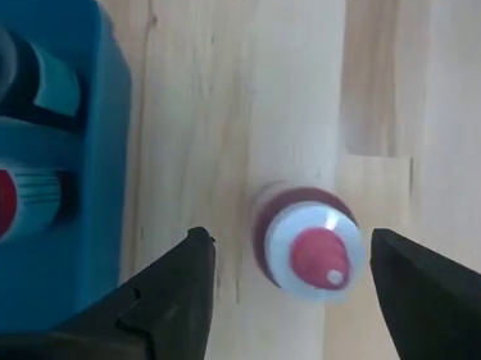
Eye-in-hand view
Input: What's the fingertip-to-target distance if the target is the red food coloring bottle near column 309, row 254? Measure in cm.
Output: 0.5 cm
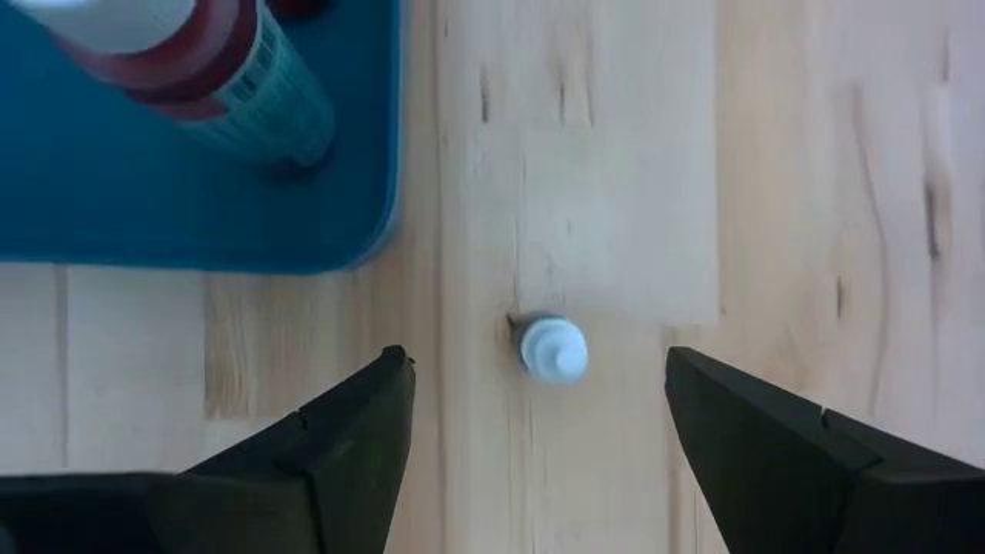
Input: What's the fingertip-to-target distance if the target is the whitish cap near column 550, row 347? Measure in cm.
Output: 2.2 cm
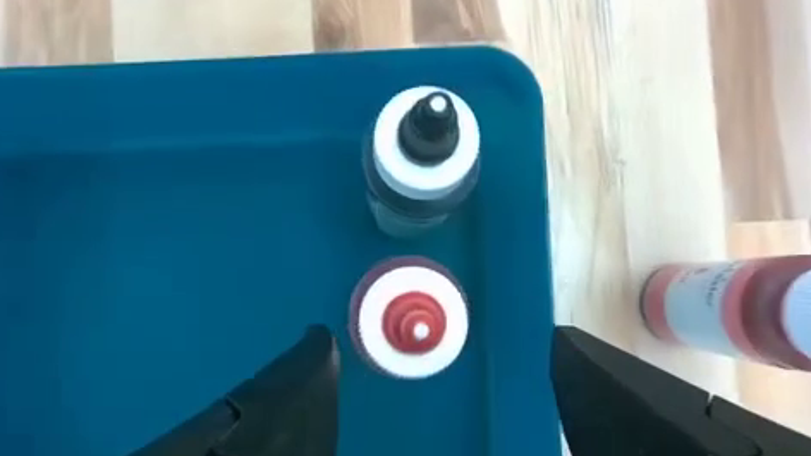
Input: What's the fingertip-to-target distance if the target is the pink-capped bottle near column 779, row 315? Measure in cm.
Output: 11.0 cm
